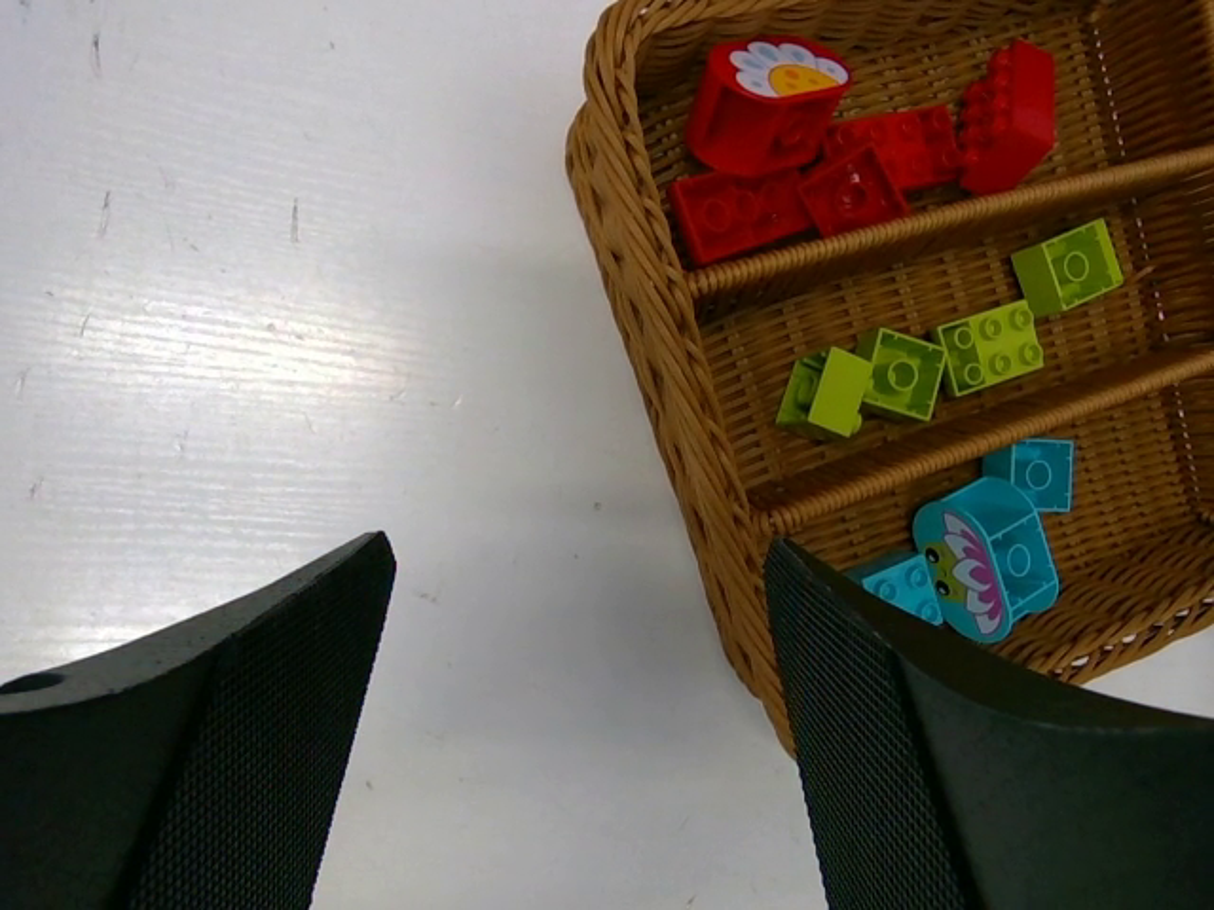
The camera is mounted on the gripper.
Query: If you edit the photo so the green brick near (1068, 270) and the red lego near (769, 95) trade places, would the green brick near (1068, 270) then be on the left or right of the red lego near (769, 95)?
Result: left
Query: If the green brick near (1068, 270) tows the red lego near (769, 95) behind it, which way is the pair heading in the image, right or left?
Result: right
